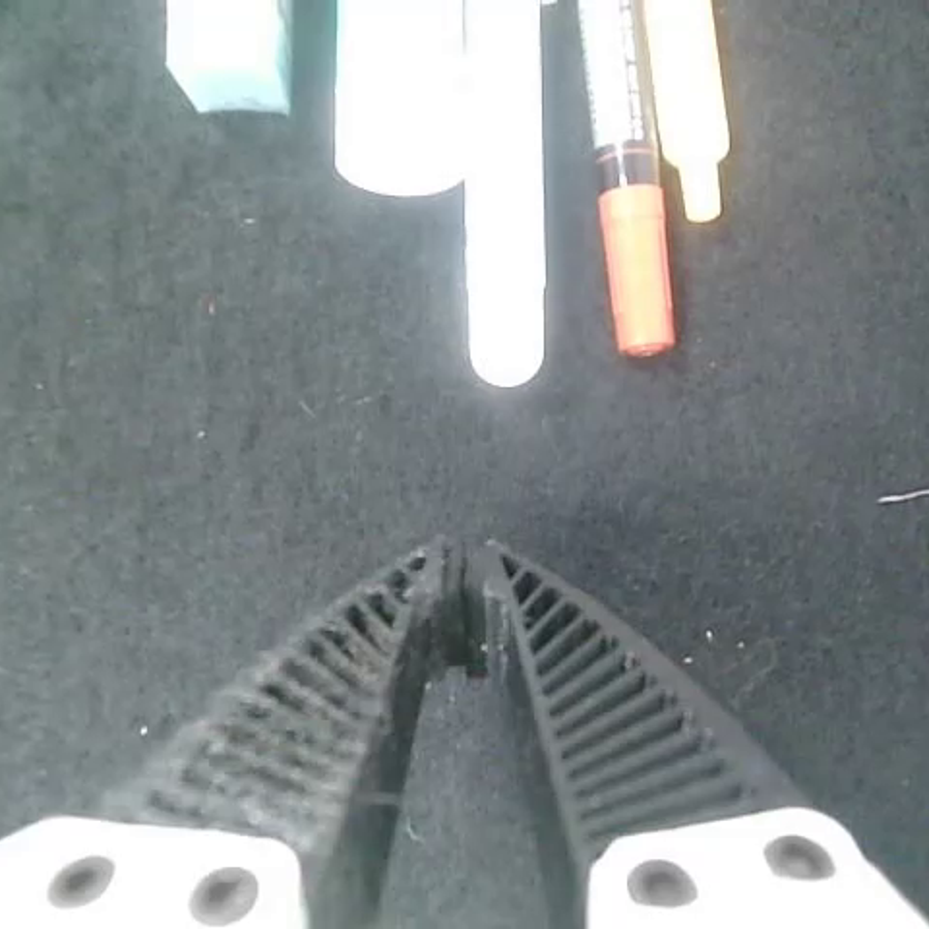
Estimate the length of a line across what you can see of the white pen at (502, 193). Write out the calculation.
True span ≈ 1.1 cm
Opposite edges: (465, 193), (542, 193)
Apparent span = 542 − 465 = 77 px
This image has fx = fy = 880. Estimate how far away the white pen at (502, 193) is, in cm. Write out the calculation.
Depth = focal length × true span / apparent span = 880 × 1.1 / 77 = 12.6 cm
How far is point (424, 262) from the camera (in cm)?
14.3
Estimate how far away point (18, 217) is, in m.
0.145
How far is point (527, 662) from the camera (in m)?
0.101
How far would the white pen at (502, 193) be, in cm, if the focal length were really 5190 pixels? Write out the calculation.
Depth = focal length × true span / apparent span = 5190 × 1.1 / 77 = 74.1 cm
